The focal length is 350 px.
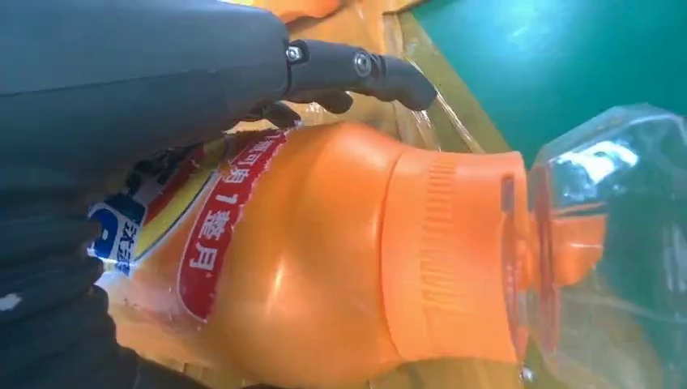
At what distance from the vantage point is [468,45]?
214 mm

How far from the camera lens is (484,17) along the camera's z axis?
0.738 feet

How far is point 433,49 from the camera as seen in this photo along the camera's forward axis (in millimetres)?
227

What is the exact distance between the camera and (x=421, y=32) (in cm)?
24.7

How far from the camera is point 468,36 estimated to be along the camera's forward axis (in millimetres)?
220
